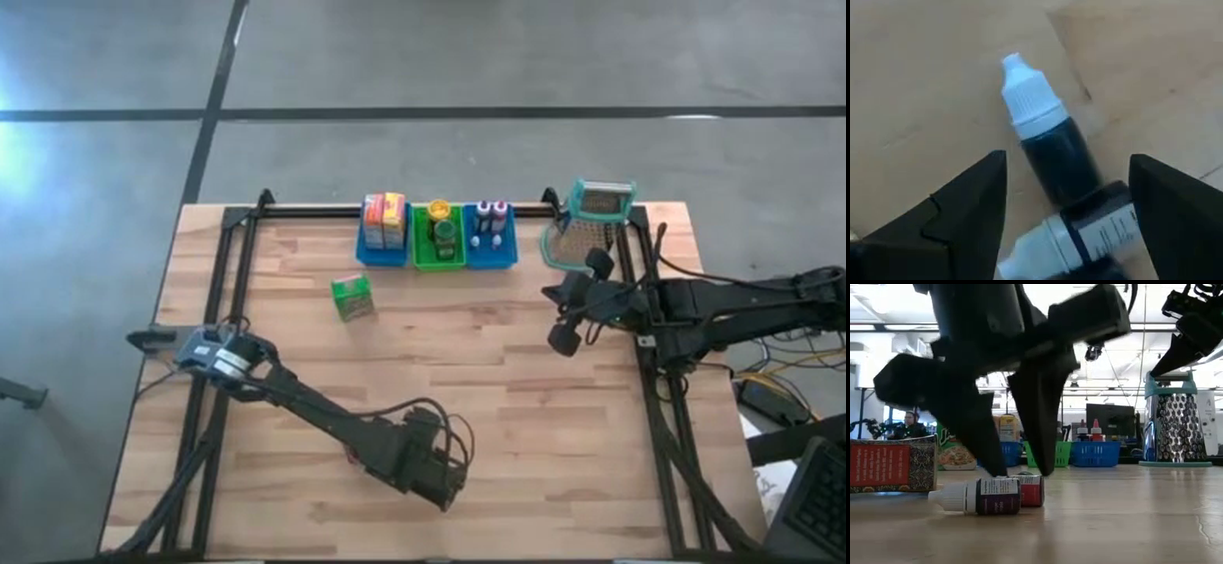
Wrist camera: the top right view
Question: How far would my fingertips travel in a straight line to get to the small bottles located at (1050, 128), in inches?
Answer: 0.5 inches

